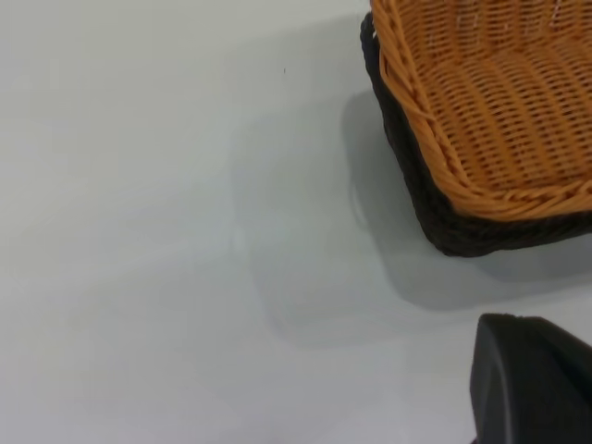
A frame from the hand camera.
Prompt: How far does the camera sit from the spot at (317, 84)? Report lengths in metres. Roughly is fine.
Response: 0.51 metres

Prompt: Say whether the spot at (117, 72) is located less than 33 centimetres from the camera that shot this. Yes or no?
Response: no

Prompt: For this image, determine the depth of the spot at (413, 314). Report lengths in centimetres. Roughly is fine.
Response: 42 centimetres

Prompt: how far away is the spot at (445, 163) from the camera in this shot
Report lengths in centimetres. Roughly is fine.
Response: 31 centimetres

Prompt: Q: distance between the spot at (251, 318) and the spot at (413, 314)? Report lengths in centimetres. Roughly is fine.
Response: 12 centimetres

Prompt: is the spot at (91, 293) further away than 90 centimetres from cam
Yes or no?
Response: no

